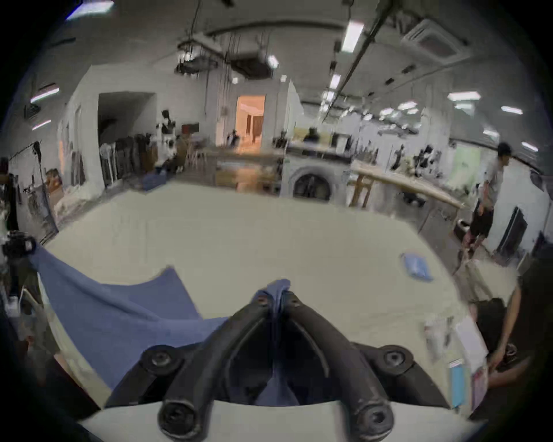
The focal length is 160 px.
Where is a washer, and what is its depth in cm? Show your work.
Position in the image: (317, 178)
Edge pixels: (282, 175), (347, 184)
Size in the image = sqrt((347 - 282)^2 + (184 - 175)^2) = 66 px
Real size: about 58.3 cm
Depth = focal length * real size / size in the image = 160 * 58.3 / 66 = 141.3 cm
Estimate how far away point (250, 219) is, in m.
0.701
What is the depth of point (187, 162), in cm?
414.4
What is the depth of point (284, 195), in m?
1.506
